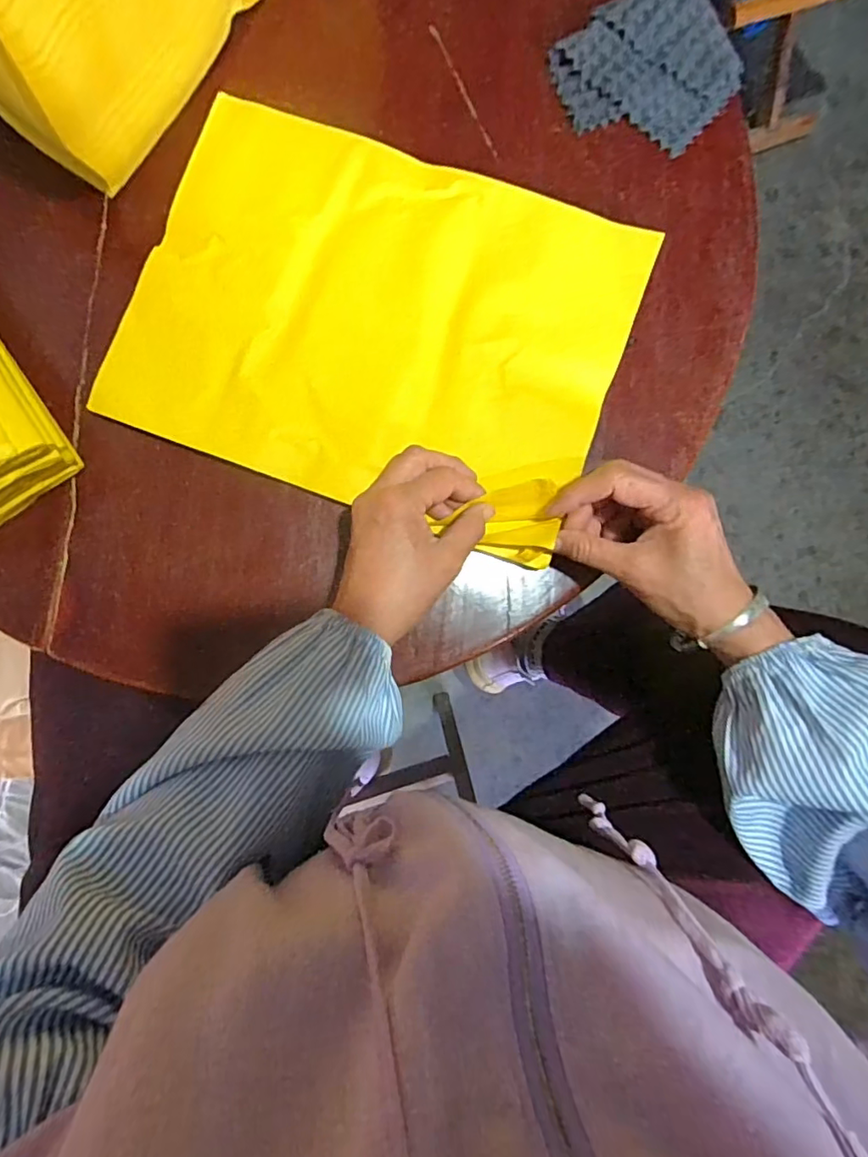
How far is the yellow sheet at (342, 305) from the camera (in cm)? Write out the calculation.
Endpoints: (150, 251), (603, 407)
Physical size ~ 35.4 cm
Size in pixels = sqrt((603 - 150)**2 + (407 - 251)**2) = 479 px
Focal length ~ 550 px
Depth = focal length * physical size / size in pixels = 550 * 35.4 / 479 = 40.6 cm
